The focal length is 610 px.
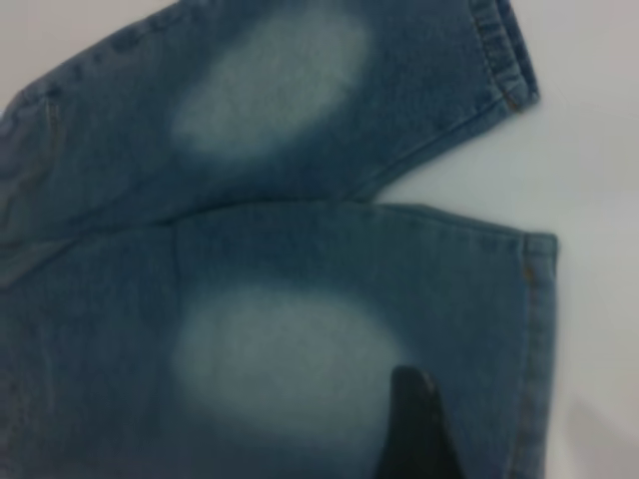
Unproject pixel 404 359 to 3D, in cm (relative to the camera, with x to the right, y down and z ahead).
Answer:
(5.5, 7.0, 36.9)

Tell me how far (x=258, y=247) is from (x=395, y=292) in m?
0.103

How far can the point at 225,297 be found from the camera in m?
0.426

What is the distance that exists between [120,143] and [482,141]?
28.9cm

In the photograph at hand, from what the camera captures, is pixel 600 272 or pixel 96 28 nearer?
pixel 600 272

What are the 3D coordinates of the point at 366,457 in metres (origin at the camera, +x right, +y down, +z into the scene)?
(0.031, 0.127, 0.363)

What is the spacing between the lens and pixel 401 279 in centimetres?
38.0

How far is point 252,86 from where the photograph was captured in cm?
46.3

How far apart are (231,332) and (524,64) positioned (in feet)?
0.856

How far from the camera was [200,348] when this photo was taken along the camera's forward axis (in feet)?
1.396

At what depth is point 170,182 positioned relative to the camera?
469 millimetres

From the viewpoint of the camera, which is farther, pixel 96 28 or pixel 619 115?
pixel 96 28

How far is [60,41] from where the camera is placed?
0.567 m

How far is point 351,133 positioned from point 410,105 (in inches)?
1.72

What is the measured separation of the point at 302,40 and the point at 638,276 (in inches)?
11.03

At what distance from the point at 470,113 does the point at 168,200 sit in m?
0.230

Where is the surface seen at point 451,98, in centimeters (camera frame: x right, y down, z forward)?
(9.0, -9.6, 40.0)

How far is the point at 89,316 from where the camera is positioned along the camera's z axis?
0.468 m

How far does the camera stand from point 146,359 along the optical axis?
0.440 metres

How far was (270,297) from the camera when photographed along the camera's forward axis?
41.2 centimetres

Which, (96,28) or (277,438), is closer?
(277,438)
